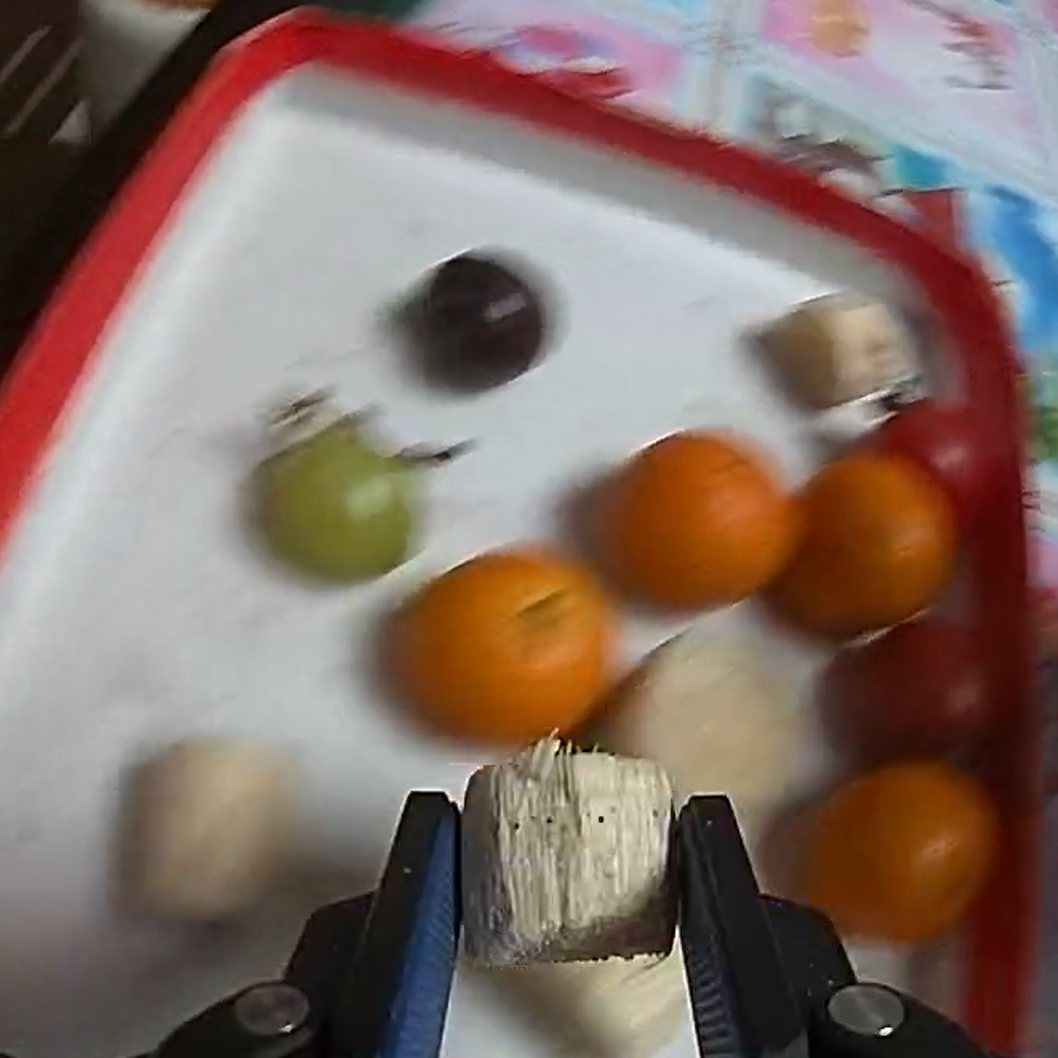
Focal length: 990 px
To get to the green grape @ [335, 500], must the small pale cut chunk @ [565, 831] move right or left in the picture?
Left
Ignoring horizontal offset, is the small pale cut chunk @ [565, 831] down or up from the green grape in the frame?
Down
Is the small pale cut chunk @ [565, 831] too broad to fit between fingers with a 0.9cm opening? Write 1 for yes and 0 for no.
1
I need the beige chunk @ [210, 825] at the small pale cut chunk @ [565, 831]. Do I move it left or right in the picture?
Right
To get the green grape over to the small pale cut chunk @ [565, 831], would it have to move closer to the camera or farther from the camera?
Closer
